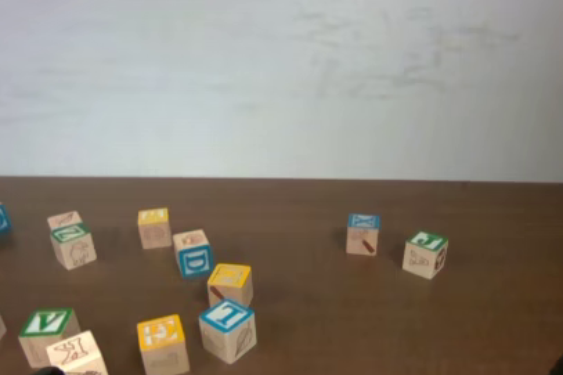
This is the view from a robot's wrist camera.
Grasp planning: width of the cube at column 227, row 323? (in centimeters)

4.6

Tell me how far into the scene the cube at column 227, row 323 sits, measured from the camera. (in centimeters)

32.7

